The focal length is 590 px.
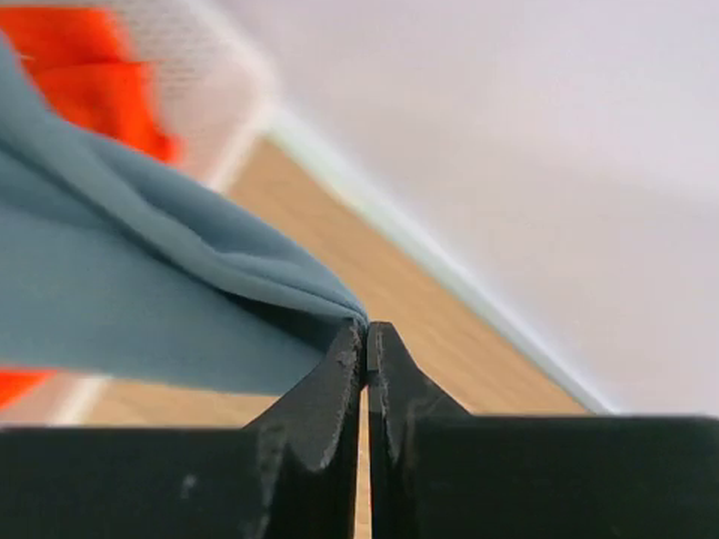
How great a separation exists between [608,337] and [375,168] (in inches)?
14.55

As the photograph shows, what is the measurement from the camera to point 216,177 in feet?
1.380

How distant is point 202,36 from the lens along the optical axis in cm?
45.4

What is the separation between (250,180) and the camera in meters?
0.550

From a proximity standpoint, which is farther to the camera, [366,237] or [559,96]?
[366,237]

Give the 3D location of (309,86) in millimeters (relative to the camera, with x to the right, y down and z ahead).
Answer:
(-47, -173, 553)

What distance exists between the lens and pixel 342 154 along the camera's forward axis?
0.615 m

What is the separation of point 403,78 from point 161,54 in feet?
0.654

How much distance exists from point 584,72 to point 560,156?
0.093 meters

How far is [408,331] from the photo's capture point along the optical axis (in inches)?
25.60

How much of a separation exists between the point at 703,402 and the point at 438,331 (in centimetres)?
40.1

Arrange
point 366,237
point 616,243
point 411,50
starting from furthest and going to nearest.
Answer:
point 366,237 → point 616,243 → point 411,50

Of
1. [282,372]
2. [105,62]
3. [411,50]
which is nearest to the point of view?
[282,372]

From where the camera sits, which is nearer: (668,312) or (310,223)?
(310,223)

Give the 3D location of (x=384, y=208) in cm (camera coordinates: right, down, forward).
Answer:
(2.7, -6.7, 64.8)

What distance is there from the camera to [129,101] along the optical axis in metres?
0.427

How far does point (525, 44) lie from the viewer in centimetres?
42.4

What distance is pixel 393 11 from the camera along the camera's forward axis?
446 millimetres

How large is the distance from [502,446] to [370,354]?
0.275 feet

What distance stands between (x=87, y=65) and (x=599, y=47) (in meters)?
0.362

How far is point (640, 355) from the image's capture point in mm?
738

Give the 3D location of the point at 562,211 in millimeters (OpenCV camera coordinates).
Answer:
(197, -56, 563)

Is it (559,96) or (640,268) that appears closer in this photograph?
(559,96)
